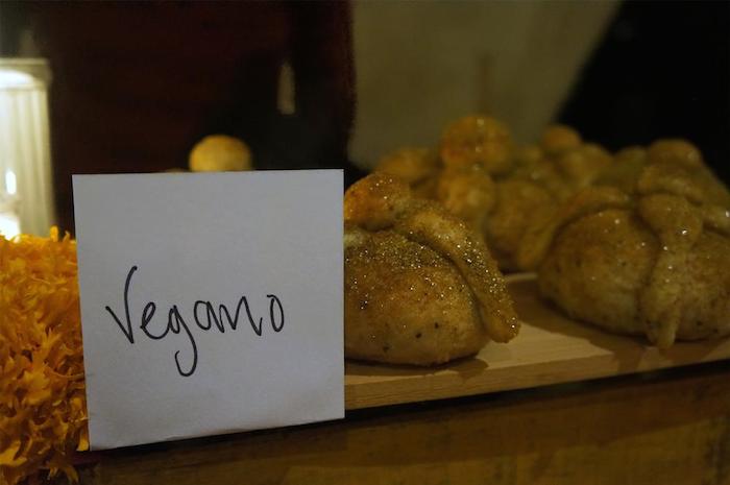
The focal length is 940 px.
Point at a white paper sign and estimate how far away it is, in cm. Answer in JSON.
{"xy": [209, 301], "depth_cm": 29.2}
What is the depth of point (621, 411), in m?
0.351
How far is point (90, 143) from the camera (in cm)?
36.8
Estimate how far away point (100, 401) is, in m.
0.288
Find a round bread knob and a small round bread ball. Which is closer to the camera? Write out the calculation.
Round bread knob: pixel (220, 154), depth ≈ 38.0 cm
Small round bread ball: pixel (477, 144), depth ≈ 42.7 cm
Comparison: 38.0 < 42.7
Closer to the camera: round bread knob
